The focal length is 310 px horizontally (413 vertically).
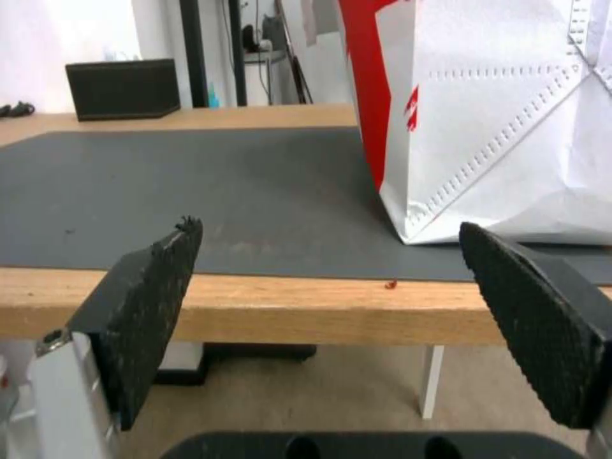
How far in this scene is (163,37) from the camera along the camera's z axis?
93.0 centimetres

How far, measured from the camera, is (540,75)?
19.9 centimetres

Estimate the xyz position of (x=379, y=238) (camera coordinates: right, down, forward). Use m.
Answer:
(0.064, 0.006, 0.271)

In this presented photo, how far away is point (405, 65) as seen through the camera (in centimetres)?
21.4

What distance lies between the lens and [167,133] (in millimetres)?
601

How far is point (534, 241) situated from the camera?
0.237 m

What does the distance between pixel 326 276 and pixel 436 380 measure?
0.913 metres

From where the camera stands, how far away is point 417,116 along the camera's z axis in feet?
0.726

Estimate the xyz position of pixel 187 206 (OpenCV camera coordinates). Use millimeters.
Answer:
(-130, -19, 338)

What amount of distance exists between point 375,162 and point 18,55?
1034mm

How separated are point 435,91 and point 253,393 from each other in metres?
1.096

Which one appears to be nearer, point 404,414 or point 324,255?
point 324,255

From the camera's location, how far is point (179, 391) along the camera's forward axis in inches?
45.38

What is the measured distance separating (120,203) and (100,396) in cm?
33.3

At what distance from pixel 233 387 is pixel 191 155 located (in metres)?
0.861

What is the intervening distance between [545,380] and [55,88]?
3.641 ft

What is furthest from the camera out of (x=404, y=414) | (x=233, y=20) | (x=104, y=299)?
(x=233, y=20)

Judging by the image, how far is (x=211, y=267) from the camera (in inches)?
9.84

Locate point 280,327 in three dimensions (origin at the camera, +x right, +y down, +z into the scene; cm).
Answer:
(-1.9, 5.3, 22.3)

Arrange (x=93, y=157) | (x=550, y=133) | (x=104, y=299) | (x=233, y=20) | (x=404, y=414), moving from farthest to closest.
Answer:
(x=233, y=20) → (x=404, y=414) → (x=93, y=157) → (x=550, y=133) → (x=104, y=299)

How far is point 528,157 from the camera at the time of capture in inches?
8.44

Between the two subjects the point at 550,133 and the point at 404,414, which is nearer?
the point at 550,133

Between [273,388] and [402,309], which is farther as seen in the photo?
[273,388]
